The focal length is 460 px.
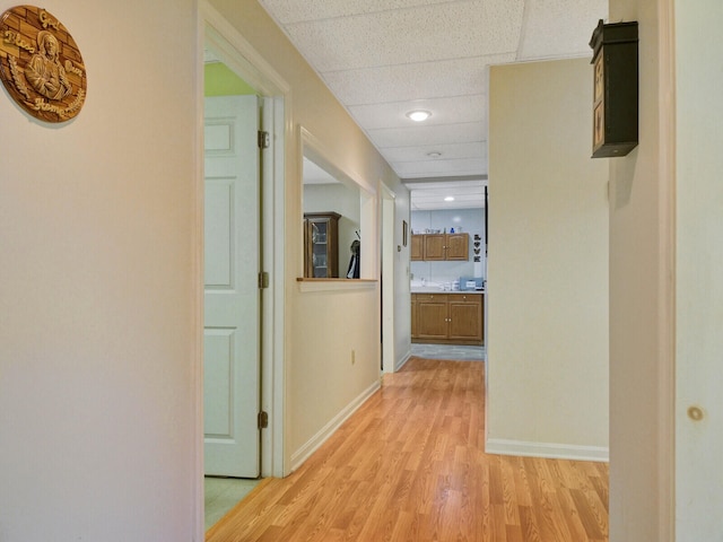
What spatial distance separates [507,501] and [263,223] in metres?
1.83

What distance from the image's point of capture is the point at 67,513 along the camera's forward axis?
1.11 m

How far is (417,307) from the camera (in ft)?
24.9

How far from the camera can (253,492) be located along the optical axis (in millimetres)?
2268

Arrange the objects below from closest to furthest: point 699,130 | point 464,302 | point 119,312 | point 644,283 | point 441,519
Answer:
point 699,130 → point 644,283 → point 119,312 → point 441,519 → point 464,302

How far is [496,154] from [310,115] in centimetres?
116

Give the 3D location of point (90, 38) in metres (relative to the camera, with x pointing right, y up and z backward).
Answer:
(-0.68, 0.59, -1.17)

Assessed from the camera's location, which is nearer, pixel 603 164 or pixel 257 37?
pixel 257 37

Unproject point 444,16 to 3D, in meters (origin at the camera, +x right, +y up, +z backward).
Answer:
(0.40, 1.23, -2.23)

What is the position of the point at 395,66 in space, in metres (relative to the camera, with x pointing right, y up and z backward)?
(0.21, 1.23, -2.76)

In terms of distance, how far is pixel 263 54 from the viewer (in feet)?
7.13

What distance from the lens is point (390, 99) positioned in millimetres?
3289

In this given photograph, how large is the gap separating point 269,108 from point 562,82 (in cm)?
171

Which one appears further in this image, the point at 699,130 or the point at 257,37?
the point at 257,37

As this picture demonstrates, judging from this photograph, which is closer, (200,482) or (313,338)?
(200,482)

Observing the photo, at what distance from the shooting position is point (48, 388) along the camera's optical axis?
1.05m

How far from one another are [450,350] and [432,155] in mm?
3344

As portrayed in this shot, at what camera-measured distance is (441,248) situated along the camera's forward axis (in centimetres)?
824

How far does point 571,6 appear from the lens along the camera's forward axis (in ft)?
7.00

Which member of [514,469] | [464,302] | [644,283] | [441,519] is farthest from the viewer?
[464,302]

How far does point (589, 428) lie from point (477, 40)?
2290 millimetres

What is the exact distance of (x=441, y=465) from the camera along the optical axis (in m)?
2.62

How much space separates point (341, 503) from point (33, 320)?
5.37ft
